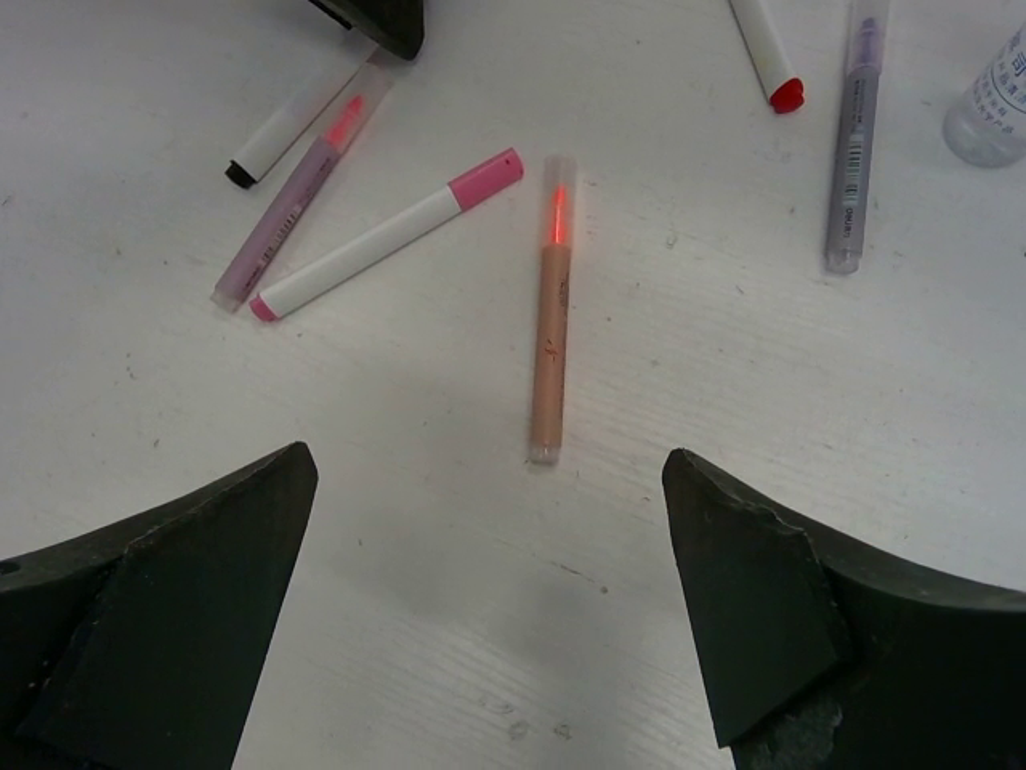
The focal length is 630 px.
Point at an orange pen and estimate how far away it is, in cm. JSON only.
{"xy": [561, 169], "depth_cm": 24.6}
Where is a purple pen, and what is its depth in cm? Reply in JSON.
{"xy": [364, 92], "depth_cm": 27.3}
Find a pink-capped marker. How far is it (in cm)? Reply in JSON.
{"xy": [472, 188], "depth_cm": 24.9}
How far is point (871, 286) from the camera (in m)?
0.228
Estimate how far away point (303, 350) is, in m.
0.251
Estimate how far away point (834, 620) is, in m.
0.073
